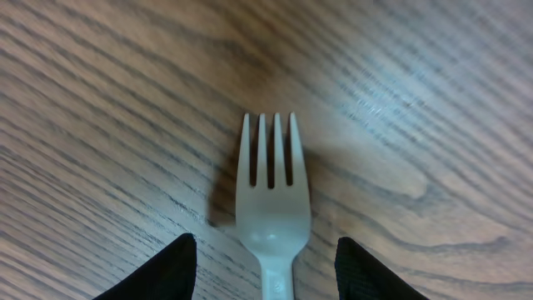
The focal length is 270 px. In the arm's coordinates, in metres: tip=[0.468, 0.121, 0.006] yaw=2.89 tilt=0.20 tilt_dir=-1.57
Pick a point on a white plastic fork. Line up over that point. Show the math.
White plastic fork: at (272, 209)
Going straight down, the gripper lands at: (265, 239)
Offset right in the image ≈ 0.002 m
Offset up in the image ≈ 0.012 m
Image right, in the arm's axes = (cos(yaw), sin(yaw)) = (cos(2.89), sin(2.89)) = (-0.969, 0.249)
Image up, in the arm's axes = (-sin(yaw), cos(yaw)) = (-0.249, -0.969)
Move = offset right × image right + offset up × image up = 0.002 × (-0.969, 0.249) + 0.012 × (-0.249, -0.969) = (-0.005, -0.011) m
Target = tip + move = (0.468, 0.121) + (-0.005, -0.011) = (0.463, 0.110) m
Length of the move = √((-0.005)² + (-0.011)²) = 0.012 m
Lined up before moving (within 0.02 m)? 0.012 < 0.02, so yes
